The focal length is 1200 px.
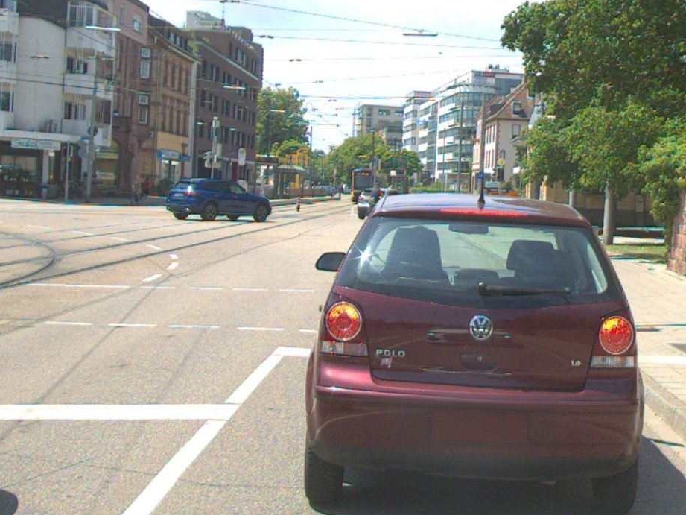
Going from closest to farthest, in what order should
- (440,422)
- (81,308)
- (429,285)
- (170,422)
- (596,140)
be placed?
(440,422) < (429,285) < (170,422) < (81,308) < (596,140)

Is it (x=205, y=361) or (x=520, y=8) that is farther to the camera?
(x=520, y=8)

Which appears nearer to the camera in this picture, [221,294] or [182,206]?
[221,294]

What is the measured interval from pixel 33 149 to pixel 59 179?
5.74 metres

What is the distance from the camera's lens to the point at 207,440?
7.21m

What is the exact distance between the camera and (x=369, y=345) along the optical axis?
5.56 metres

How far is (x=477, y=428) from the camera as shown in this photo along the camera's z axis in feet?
17.7

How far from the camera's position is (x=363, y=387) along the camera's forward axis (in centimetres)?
542

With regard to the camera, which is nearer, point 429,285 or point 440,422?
point 440,422

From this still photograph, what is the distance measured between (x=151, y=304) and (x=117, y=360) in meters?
4.74

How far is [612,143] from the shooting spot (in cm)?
3845

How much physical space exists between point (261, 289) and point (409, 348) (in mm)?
12158

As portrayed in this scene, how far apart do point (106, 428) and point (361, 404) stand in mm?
2731

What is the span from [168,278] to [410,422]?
14.3 m

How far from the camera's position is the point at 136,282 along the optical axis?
18310mm

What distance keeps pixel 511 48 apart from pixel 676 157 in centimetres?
800

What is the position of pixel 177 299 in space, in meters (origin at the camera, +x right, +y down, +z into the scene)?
(-2.10, 0.51, 15.72)

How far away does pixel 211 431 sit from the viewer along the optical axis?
746cm

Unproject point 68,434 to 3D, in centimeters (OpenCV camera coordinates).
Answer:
(-163, 100, 746)

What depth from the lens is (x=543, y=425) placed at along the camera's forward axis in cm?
531

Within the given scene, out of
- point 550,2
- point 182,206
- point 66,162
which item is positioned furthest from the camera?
point 66,162

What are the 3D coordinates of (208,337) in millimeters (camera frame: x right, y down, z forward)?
(-1290, 733, 11916)

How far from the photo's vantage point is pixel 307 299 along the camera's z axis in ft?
52.4
